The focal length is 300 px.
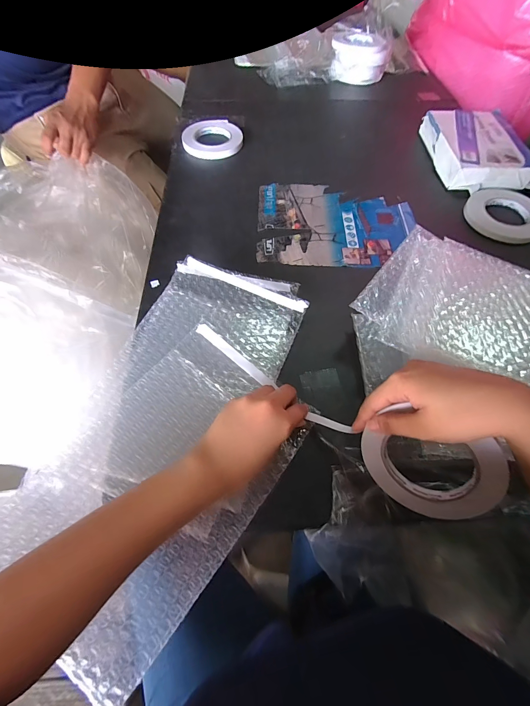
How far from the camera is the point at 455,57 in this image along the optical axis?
819mm

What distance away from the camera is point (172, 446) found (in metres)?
0.32

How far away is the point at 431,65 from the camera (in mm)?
883

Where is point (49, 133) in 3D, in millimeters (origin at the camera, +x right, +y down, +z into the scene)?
(-447, -454, 630)

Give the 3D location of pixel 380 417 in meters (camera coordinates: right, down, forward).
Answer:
(0.106, 0.060, 0.281)

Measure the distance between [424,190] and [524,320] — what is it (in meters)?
0.38

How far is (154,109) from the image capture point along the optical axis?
91.0 centimetres

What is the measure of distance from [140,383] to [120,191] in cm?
59.3

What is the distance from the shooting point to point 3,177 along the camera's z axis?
705mm

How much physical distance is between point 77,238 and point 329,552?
0.78 m

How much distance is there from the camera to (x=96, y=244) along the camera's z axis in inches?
26.31

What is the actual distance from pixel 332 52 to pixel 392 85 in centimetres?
18.2

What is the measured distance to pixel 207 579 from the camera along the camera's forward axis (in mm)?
273

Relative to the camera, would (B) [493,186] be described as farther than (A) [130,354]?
Yes

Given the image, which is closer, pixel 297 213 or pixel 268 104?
pixel 297 213

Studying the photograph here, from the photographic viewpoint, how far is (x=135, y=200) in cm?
71.0

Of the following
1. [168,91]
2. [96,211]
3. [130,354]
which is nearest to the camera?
[130,354]

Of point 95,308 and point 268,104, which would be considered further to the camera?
point 268,104

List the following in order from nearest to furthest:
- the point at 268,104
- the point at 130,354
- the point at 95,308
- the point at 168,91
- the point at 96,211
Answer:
the point at 130,354 < the point at 95,308 < the point at 96,211 < the point at 268,104 < the point at 168,91

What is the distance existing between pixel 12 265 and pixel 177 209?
28.5cm

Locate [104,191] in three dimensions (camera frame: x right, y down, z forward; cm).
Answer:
(-37.0, -37.1, 69.9)

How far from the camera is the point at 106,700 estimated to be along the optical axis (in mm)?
234

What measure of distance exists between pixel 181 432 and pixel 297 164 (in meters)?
0.59
